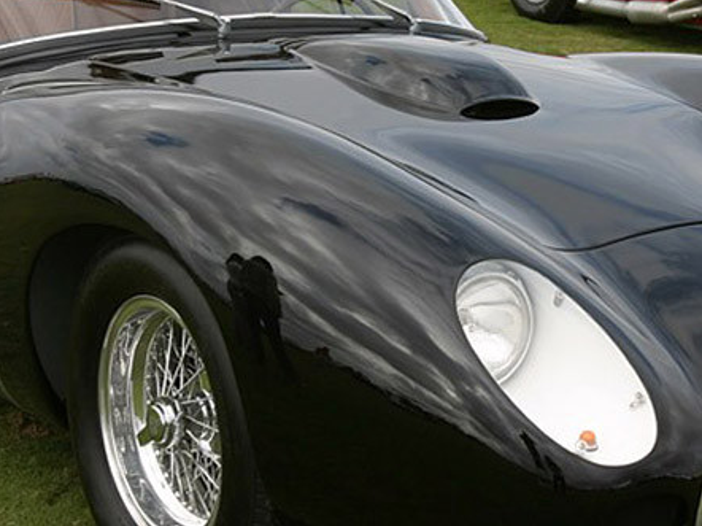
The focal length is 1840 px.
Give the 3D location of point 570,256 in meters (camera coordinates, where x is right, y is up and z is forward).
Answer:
(0.39, 0.01, 3.22)

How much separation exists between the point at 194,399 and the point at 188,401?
2 centimetres

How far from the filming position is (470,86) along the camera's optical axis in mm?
3903

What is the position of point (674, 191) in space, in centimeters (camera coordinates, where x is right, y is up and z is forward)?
(62, 14, 355)

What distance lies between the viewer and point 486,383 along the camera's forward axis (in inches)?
116

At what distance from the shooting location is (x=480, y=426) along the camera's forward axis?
9.56 feet

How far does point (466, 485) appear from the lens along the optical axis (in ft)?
9.63

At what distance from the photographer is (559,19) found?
37.0ft

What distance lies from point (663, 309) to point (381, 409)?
0.54 meters

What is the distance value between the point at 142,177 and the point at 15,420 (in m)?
1.30

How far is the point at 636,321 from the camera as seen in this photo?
3.11m

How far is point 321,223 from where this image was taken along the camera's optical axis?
3171mm

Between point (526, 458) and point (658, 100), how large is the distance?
4.70ft

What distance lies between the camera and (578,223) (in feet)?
11.0

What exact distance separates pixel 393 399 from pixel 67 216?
0.92m

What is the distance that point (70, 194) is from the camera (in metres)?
3.57

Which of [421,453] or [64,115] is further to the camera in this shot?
[64,115]

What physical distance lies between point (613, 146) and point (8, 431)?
1.67m

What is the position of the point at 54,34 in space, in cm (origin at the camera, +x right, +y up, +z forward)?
(-69, 53, 429)

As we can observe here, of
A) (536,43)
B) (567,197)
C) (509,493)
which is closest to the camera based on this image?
(509,493)

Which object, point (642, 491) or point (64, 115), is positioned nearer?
point (642, 491)

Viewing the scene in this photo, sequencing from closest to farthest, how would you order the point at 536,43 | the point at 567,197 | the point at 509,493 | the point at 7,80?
the point at 509,493, the point at 567,197, the point at 7,80, the point at 536,43

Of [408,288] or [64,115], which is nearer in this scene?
[408,288]
